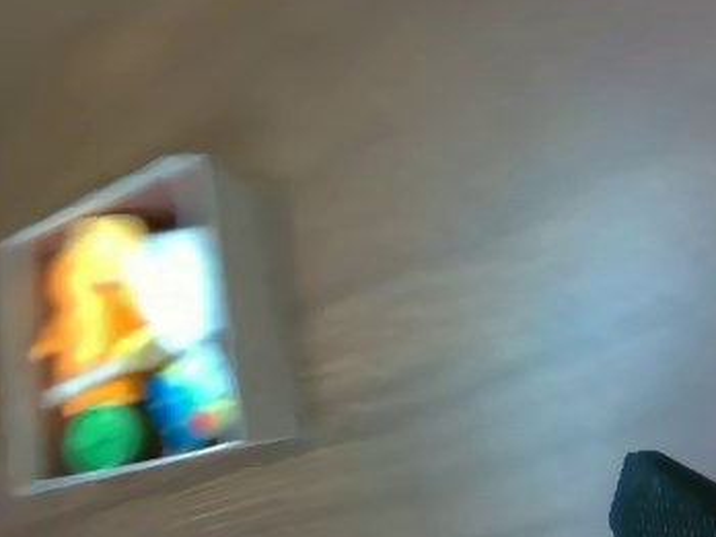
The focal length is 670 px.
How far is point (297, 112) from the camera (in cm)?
50.8
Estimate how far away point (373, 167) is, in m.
0.466
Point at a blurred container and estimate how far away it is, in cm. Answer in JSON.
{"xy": [260, 311], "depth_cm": 46.1}
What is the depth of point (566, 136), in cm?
40.0
